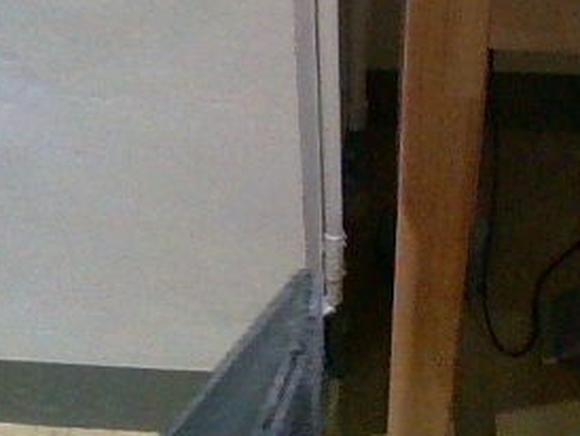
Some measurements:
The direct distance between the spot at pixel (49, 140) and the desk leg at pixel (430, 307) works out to 45.0 cm.
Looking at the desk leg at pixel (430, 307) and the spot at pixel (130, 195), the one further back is the spot at pixel (130, 195).
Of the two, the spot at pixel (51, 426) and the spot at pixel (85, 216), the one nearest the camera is the spot at pixel (85, 216).
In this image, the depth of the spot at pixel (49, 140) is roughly 79.6 cm.
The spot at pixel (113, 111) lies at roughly 76.9 cm from the camera.
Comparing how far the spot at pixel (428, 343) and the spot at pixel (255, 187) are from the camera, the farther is the spot at pixel (255, 187).
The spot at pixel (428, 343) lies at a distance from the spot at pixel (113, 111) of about 39.6 cm.
